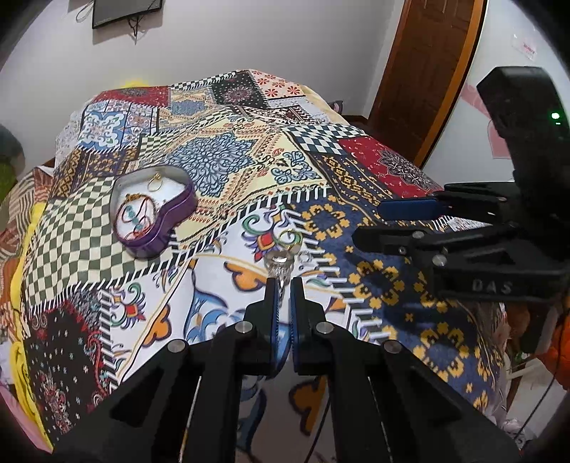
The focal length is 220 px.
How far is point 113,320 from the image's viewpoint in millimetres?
135

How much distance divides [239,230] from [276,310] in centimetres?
9.2

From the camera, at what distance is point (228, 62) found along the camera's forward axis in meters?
1.057

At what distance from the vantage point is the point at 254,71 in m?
0.625

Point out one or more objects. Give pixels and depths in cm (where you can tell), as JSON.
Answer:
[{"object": "purple heart-shaped tin", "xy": [153, 210], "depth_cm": 18.8}, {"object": "matt printed patchwork cloth", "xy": [374, 213]}, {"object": "chunky silver ring", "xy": [281, 265]}]

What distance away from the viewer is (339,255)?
0.549ft

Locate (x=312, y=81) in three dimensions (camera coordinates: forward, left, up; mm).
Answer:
(1461, -215, 1192)

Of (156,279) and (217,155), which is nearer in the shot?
(156,279)

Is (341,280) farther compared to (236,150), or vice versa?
(236,150)

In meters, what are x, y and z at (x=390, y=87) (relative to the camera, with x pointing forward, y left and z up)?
(1.565, -0.979, 1.327)

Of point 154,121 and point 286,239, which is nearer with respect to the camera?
point 286,239

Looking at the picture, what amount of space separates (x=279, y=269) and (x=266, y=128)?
22.3cm

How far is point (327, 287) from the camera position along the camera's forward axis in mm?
148

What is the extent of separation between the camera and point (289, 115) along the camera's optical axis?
0.546 metres

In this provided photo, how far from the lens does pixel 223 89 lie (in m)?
0.593

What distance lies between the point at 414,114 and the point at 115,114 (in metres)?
1.989

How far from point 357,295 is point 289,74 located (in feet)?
5.542

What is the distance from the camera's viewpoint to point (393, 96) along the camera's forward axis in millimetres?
1576
